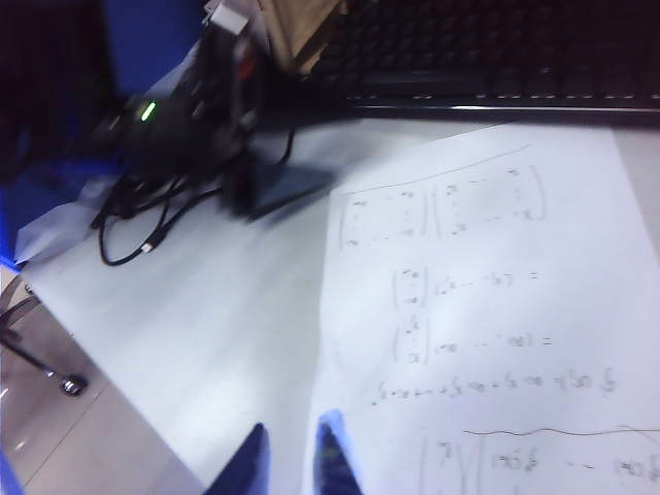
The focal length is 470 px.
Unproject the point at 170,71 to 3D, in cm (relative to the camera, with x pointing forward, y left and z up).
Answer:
(59.7, 20.9, 22.1)

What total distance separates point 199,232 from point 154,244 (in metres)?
0.051

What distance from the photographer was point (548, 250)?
0.296 metres

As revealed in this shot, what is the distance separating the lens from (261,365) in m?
0.339

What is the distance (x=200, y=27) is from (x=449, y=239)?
46.8 cm

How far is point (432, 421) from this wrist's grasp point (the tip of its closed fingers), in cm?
19.7

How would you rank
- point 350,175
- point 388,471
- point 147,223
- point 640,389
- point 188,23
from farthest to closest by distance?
point 188,23 > point 147,223 > point 350,175 > point 388,471 > point 640,389

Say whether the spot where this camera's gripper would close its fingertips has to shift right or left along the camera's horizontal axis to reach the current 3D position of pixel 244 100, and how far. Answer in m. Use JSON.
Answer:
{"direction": "left", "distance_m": 0.044}

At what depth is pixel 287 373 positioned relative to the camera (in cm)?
32.7

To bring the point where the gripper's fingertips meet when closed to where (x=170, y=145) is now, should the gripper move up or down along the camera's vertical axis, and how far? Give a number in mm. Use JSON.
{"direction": "up", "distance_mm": 100}

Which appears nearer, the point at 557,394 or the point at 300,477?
the point at 557,394

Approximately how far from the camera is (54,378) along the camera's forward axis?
1.627 metres

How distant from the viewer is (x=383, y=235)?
0.355 meters

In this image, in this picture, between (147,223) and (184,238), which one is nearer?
(184,238)

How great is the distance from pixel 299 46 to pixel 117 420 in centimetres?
133.1

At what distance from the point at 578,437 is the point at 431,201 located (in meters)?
0.181

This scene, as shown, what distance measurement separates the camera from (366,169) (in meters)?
0.400

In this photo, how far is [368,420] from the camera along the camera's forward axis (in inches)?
11.26

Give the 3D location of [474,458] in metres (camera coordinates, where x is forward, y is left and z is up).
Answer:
(0.252, -0.074, -0.113)

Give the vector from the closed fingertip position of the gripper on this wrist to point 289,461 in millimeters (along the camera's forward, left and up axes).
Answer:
(197, 20, -97)

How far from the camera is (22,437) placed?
1.554m

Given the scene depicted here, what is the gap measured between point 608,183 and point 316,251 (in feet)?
0.685

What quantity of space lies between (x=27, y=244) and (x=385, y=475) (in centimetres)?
45.6

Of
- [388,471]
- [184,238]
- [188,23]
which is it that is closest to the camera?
[388,471]

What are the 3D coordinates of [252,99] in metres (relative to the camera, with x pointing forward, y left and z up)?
(0.271, 0.048, 0.084)

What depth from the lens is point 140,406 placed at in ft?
1.201
